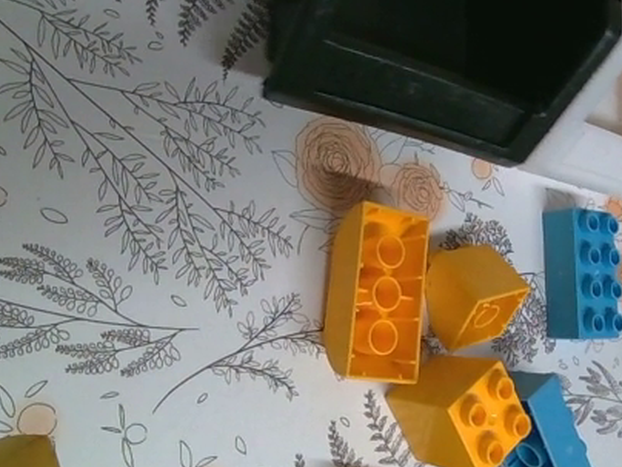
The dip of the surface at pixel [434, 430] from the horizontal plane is 90°.
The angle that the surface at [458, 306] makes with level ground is 90°.
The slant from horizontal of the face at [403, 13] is 4°.
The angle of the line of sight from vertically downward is 30°.
